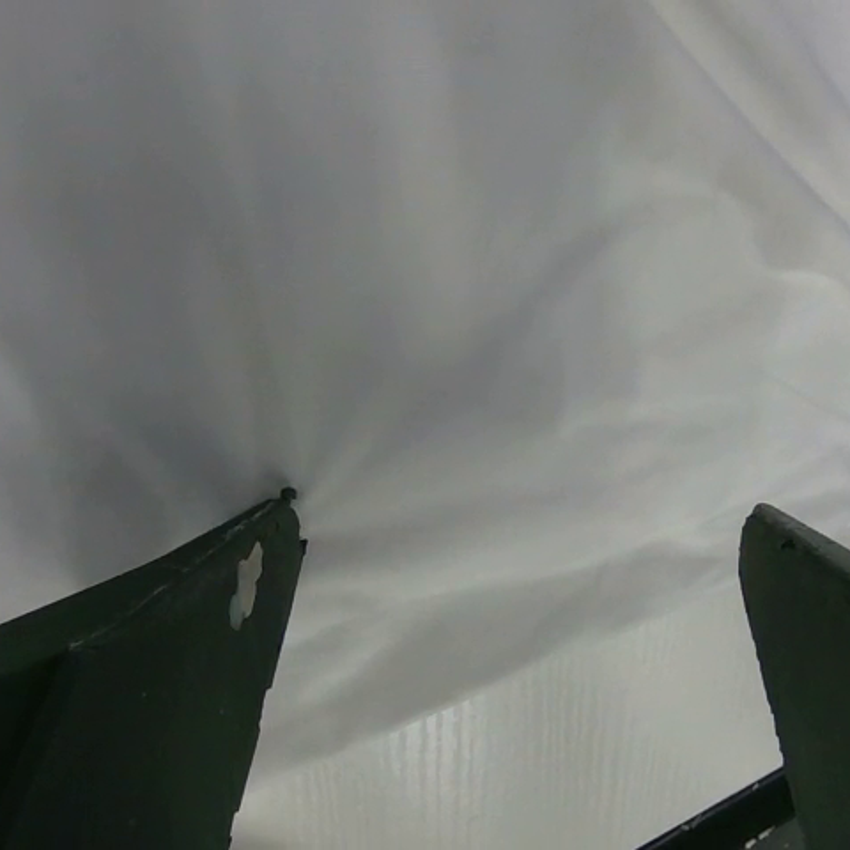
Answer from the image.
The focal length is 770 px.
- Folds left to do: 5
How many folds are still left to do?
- 5 folds
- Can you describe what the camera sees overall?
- A wrinkled sheet of thin material fills most of the view, lying over a pale surface with a faint streaky grain. Two gripper fingers reach in from the lower left and lower right, spread apart. A dark edge shows in the bottom right corner.
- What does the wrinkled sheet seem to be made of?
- It looks like thin, soft fabric.
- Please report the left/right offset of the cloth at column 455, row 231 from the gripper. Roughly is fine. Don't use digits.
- Ten millimetres left.
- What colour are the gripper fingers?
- Very dark green, nearly black
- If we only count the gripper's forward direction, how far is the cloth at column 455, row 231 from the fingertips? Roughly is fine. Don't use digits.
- Forty millimetres.
